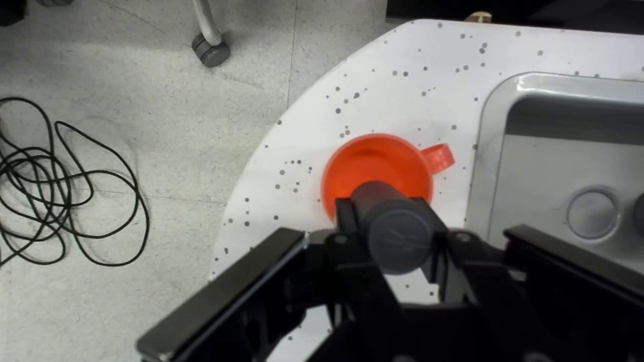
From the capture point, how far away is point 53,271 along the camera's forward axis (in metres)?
0.852

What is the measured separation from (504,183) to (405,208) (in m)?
0.196

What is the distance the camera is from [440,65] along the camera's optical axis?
224 millimetres

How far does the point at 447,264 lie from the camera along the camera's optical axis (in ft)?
0.402

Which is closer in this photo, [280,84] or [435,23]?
[435,23]

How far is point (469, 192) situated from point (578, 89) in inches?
3.39

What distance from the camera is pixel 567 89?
0.219 meters

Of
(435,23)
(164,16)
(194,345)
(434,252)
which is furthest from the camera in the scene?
(164,16)

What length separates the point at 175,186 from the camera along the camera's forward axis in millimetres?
823

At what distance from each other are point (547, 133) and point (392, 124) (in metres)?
0.145

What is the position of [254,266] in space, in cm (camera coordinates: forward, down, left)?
(10.5, 2.4, 1.9)

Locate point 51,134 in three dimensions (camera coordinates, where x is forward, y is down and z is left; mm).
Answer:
(822, -103, 602)

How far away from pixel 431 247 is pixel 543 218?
0.694 feet

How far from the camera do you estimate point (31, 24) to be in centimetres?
80.0

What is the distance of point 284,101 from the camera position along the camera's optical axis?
0.794 m

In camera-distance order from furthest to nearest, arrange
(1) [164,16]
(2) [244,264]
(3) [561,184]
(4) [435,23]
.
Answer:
(1) [164,16] → (3) [561,184] → (4) [435,23] → (2) [244,264]

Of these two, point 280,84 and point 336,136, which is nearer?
point 336,136

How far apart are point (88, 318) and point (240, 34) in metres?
0.734

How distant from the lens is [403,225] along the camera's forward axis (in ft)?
0.440

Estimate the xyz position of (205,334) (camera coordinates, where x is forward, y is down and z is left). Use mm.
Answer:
(79, 33, 25)

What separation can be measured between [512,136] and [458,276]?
0.224 metres

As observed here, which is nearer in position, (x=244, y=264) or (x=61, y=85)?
(x=244, y=264)

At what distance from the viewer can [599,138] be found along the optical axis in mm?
286
